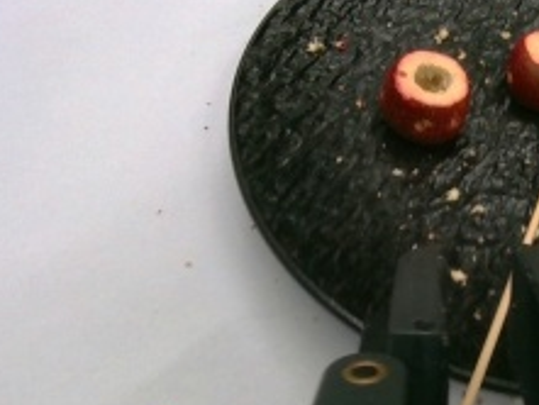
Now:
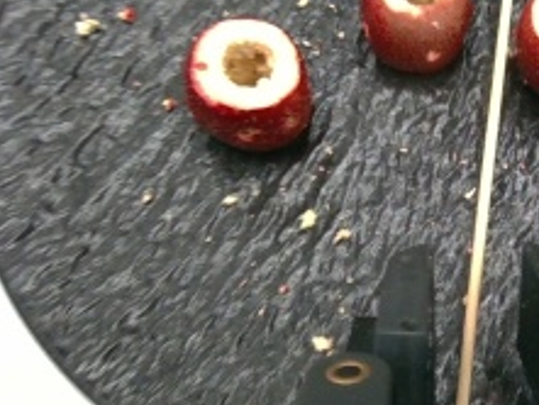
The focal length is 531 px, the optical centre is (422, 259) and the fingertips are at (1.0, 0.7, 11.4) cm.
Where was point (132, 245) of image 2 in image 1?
[327, 187]
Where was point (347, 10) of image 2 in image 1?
[492, 67]
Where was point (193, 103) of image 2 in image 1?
[390, 97]
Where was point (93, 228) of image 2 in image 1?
[303, 171]
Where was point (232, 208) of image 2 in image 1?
[398, 178]
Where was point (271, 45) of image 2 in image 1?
[450, 69]
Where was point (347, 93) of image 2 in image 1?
[488, 119]
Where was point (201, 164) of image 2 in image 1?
[379, 146]
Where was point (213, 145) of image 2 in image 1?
[389, 135]
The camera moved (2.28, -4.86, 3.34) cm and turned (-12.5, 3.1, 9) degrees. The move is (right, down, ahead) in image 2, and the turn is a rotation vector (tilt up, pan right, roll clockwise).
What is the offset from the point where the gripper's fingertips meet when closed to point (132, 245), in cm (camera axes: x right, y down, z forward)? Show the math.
Same point in image 1: (327, 187)
Lens distortion: small
Corrected for the turn = (327, 187) rotated by (12.5, -3.1, -9) degrees = (271, 82)
Shift in y = 82 - 245 = -163 px
Pixels from centre = 82 - 259 = -177 px
Depth = (focal length * move down - pixels from centre * move ahead) / shift = (531 * (-4.86) - (-177) * 3.34) / (-163) = (-2580.66 - (-591.18)) / (-163) = -1989.48 / (-163) = 12.2 cm
Right of the camera = (x - centre x) * depth / focal length = (132 - 422) * 12.2 / 531 = -6.7 cm
Down from the camera = (y - centre y) * depth / focal length = (245 - 259) * 12.2 / 531 = -0.3 cm
Offset = (right, down, depth) - fingertips = (-6.7, -0.3, 12.2) - (1.0, 0.7, 11.4) = (-7.7, -1.0, 0.8) cm
Between the fingers? no
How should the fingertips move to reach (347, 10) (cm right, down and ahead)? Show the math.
Same point in image 1: (492, 67)
Lens distortion: small
Corrected for the turn = (492, 67) rotated by (12.5, -3.1, -9) degrees = (425, -84)
Shift in y = -84 - 10 = -94 px
Pixels from centre = -84 - 259 = -343 px
Depth = (focal length * move down - pixels from centre * move ahead) / shift = (531 * (-4.86) - (-343) * 3.34) / (-94) = (-2580.66 - (-1145.62)) / (-94) = -1435.04 / (-94) = 15.3 cm
Right of the camera = (x - centre x) * depth / focal length = (347 - 422) * 15.3 / 531 = -2.2 cm
Down from the camera = (y - centre y) * depth / focal length = (10 - 259) * 15.3 / 531 = -7.2 cm
Offset = (right, down, depth) - fingertips = (-2.2, -7.2, 15.3) - (1.0, 0.7, 11.4) = (-3.2, -7.9, 3.9) cm
Between the fingers? no
